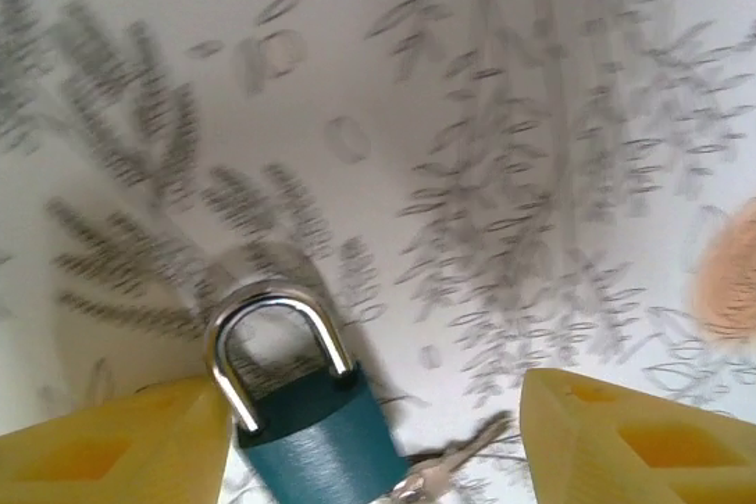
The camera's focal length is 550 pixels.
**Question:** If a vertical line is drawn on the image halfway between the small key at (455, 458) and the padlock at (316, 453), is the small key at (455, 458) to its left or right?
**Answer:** right

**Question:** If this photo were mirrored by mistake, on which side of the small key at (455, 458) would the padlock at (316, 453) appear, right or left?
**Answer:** right

